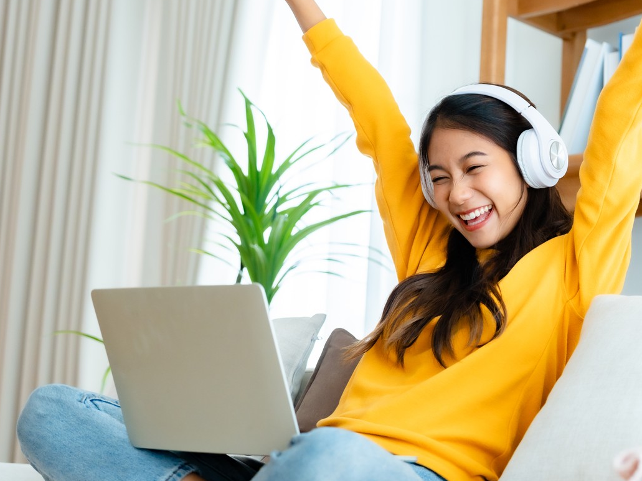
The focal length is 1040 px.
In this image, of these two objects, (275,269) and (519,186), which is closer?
(519,186)

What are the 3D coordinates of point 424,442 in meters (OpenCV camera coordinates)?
(0.13, 0.26, 1.35)

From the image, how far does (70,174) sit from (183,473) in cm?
249

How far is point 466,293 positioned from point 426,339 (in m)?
0.09

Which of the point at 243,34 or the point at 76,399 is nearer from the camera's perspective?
the point at 76,399

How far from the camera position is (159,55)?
3.51 metres

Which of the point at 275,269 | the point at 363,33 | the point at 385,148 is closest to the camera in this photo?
the point at 385,148

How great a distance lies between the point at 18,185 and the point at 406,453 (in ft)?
9.14

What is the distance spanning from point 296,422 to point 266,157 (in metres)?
1.32

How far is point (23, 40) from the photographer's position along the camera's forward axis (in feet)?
12.9

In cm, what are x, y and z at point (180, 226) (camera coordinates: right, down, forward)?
(-44, -4, 324)

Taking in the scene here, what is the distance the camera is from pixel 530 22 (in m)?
2.44

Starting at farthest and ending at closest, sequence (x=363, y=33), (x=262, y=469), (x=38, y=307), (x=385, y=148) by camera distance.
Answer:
(x=38, y=307)
(x=363, y=33)
(x=385, y=148)
(x=262, y=469)

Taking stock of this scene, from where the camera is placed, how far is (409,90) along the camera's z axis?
8.83ft

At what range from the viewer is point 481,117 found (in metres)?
1.60

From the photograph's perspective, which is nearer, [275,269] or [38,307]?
[275,269]

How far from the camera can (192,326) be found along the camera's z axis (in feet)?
4.04

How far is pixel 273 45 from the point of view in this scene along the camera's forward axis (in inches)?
124

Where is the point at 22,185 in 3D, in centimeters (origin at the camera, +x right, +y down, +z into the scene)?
(-108, -20, 377)

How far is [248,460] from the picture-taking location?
1407 mm

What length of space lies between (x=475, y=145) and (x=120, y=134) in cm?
224

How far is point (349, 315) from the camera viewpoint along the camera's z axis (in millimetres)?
2844

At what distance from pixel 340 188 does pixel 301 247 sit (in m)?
0.24
